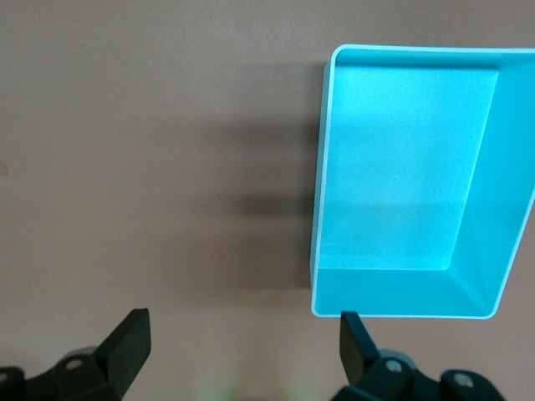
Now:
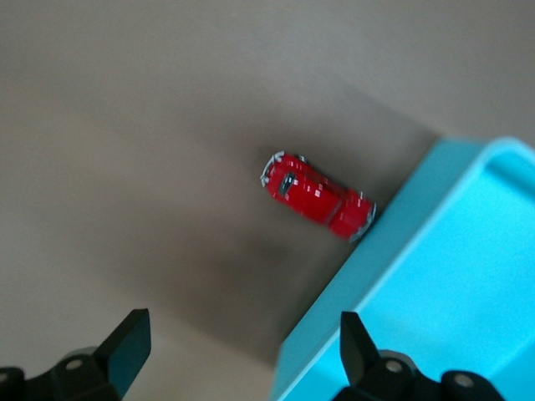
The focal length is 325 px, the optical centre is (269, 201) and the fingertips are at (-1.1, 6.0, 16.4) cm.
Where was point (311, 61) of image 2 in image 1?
[214, 63]
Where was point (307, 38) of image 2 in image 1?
[203, 50]
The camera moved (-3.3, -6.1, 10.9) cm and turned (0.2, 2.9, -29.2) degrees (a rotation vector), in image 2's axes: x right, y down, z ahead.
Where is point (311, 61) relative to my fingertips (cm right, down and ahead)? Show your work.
In image 1: (214, 63)
Lens distortion: small
Corrected for the turn = (214, 63) rotated by (-0.2, -2.9, 29.2) degrees = (272, 50)
Shift in x = 272 - 311 = -39 px
Pixels from centre = 272 - 269 = 3 px
Depth = (focal length × move right - pixels from centre × move ahead) / shift = (325 × (-3.3) - 3 × 10.9) / (-39) = (-1072.5 - 32.7) / (-39) = -1105.2 / (-39) = 28.3 cm
Right of the camera ≈ 3.7 cm
Down from the camera ≈ -12.3 cm
From the fingertips = (right, down, depth) - fingertips = (3.7, -12.3, 28.3) - (-1.1, 6.0, 16.4) = (4.8, -18.3, 11.9) cm
If I closed now, would that point be between the fingertips? no
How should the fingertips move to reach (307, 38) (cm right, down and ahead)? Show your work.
In image 1: (203, 50)
Lens distortion: small
Corrected for the turn = (203, 50) rotated by (-0.2, -2.9, 29.2) degrees = (269, 33)
Shift in x = 269 - 307 = -38 px
Pixels from centre = 269 - 269 = 0 px
Depth = (focal length × move right - pixels from centre × move ahead) / shift = (325 × (-3.3) - 0 × 10.9) / (-38) = (-1072.5 - 0) / (-38) = -1072.5 / (-38) = 28.2 cm
Right of the camera ≈ 3.3 cm
Down from the camera ≈ -14.3 cm
From the fingertips = (right, down, depth) - fingertips = (3.3, -14.3, 28.2) - (-1.1, 6.0, 16.4) = (4.4, -20.3, 11.8) cm
If I closed now, would that point be between the fingertips? no
